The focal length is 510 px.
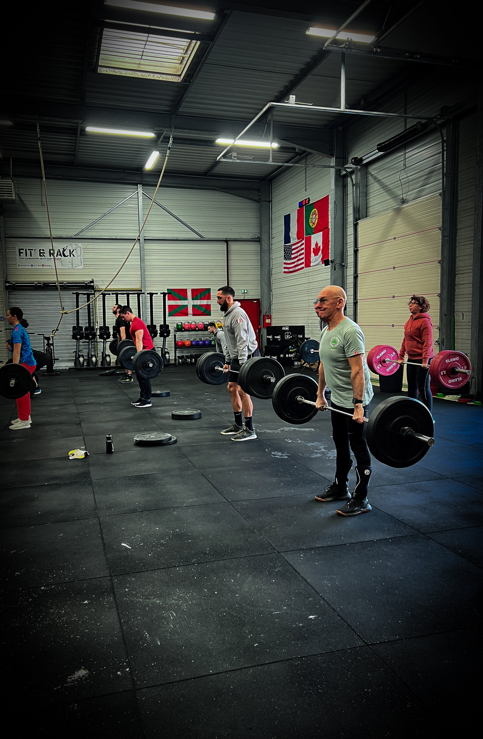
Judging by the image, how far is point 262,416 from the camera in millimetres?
6812

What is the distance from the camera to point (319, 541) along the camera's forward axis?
2758mm

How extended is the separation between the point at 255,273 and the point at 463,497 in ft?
40.6

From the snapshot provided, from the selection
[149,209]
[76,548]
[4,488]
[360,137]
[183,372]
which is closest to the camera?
[76,548]

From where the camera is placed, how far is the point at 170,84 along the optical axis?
28.7 ft

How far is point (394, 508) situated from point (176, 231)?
12.5 meters

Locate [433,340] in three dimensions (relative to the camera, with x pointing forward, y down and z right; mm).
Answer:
(7012, -395, 2664)

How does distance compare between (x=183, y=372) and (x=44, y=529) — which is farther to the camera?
(x=183, y=372)

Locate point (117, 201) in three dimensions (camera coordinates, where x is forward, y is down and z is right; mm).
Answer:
(13914, -4611, -3421)

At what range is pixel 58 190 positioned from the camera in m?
13.4

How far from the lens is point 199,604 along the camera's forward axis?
2164 mm

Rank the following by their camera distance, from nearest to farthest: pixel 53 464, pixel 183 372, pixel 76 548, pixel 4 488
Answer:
1. pixel 76 548
2. pixel 4 488
3. pixel 53 464
4. pixel 183 372

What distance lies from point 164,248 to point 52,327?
12.4 feet

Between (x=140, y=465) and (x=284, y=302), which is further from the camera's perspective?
(x=284, y=302)

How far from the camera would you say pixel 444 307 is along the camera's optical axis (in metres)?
7.68

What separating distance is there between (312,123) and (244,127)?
4.66ft

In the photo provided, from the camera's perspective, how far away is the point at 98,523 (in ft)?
10.1

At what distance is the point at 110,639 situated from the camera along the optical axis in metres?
1.94

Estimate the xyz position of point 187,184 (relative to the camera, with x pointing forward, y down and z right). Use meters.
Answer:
(14.30, -5.22, -1.52)

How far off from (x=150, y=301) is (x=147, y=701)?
12.5 metres

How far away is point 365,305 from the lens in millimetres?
10008

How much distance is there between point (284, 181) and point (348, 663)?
532 inches

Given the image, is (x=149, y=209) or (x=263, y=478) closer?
(x=263, y=478)
